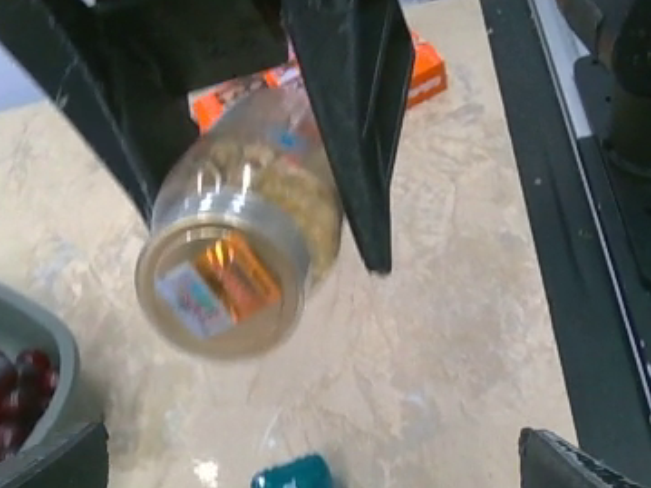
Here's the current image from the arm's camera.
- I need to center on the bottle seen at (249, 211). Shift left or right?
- Left, I think.
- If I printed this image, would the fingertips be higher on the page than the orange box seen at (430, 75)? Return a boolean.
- False.
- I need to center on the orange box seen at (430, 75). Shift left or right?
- Right, I think.
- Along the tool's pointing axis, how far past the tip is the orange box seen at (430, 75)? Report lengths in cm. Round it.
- 40 centimetres from the fingertips.
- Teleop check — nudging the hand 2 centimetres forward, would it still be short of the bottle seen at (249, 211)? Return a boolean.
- true
